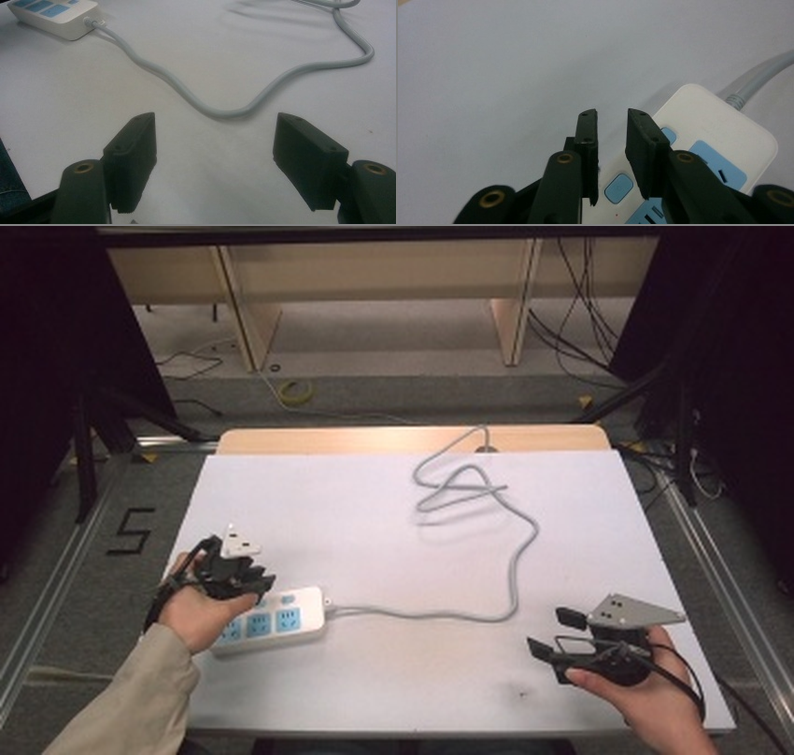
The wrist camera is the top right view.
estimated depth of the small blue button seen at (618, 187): 12.5 centimeters.
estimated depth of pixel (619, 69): 19.1 centimeters.
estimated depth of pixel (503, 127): 18.3 centimeters.
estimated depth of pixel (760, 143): 12.6 centimeters.
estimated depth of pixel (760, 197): 5.6 centimeters.
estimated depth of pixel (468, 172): 17.1 centimeters.
